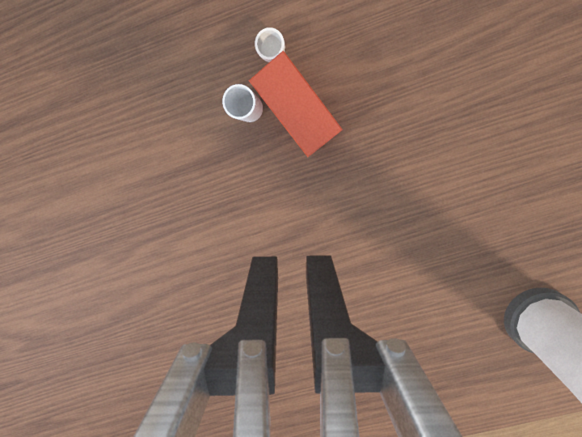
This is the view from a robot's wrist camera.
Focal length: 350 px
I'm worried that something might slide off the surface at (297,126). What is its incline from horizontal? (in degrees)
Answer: about 0°
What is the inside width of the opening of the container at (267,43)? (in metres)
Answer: about 0.03 m
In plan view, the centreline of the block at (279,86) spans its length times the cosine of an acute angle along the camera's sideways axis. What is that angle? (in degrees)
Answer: about 52°
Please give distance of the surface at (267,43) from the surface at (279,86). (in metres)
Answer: about 0.08 m
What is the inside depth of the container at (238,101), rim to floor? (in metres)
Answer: about 0.06 m
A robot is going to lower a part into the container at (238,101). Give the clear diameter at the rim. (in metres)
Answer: about 0.03 m
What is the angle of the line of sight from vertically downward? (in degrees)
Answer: about 12°
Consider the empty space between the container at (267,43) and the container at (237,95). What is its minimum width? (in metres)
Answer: about 0.04 m
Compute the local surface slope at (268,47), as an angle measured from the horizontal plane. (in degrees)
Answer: about 0°
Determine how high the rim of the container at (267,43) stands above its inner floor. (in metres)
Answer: about 0.02 m
